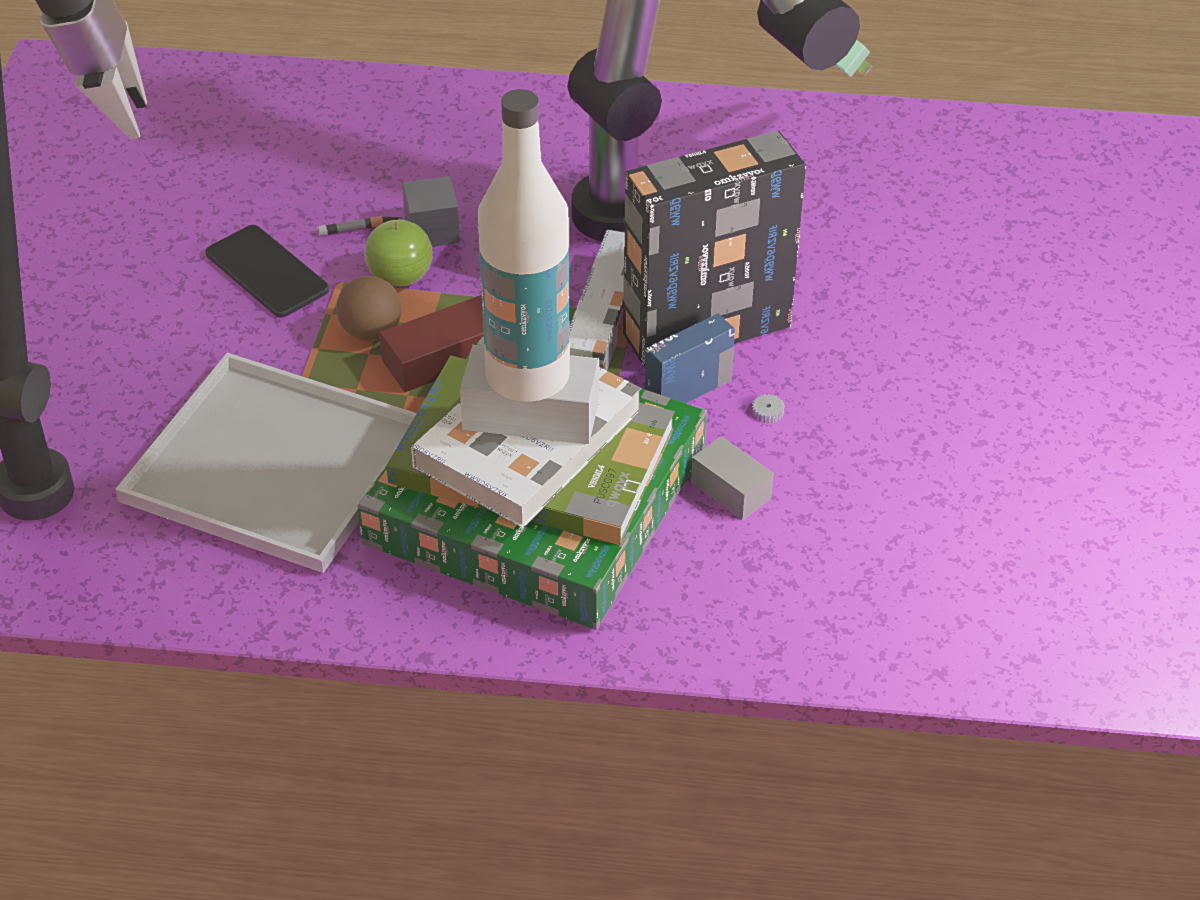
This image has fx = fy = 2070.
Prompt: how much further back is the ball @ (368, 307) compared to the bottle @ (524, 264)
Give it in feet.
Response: Approximately 1.2ft.

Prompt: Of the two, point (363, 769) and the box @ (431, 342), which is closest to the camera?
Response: The box @ (431, 342).

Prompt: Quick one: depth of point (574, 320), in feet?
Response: Approximately 6.9ft.

